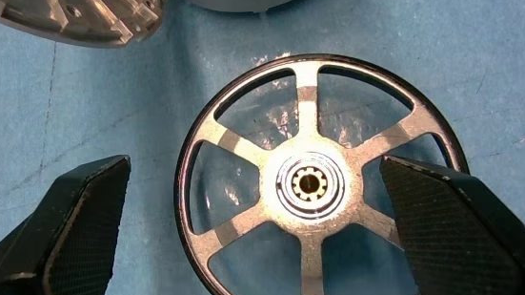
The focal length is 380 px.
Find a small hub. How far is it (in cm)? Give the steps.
Pixel: (309, 180)
Endpoints: (279, 195), (342, 176)
Size in the image = sqrt((342 - 279)^2 + (195 - 176)^2) = 66 px
True size ≈ 1.9 cm
Distance from the camera = focal length * true size / size in the image = 380 * 1.9 / 66 = 10.9 cm
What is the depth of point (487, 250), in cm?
6.4
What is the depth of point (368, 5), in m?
0.138
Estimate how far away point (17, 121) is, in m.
0.169
